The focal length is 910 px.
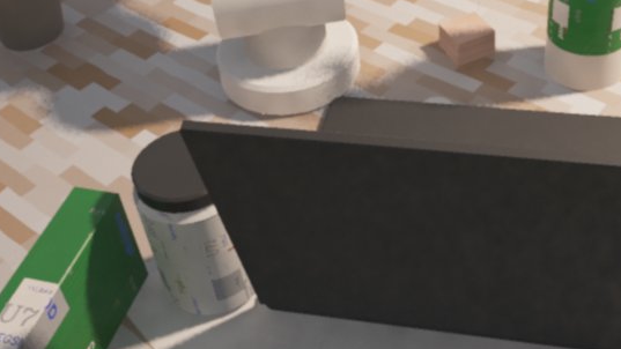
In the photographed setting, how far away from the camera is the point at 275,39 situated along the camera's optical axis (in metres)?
0.823

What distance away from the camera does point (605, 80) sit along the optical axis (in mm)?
821

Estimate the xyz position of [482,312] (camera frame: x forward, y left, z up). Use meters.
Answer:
(0.618, -0.117, -0.094)

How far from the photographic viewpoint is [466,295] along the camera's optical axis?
23.67 inches

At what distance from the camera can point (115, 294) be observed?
683 mm

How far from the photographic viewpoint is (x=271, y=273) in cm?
63.7

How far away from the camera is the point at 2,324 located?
591 millimetres

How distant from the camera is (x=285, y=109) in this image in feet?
2.765

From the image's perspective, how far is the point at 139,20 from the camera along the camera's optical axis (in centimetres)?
99.6

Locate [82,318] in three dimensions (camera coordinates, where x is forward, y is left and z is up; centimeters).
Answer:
(64.4, 15.8, -10.0)

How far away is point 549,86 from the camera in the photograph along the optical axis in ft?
2.753

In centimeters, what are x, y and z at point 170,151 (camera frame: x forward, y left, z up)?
(64.2, 9.8, 1.6)
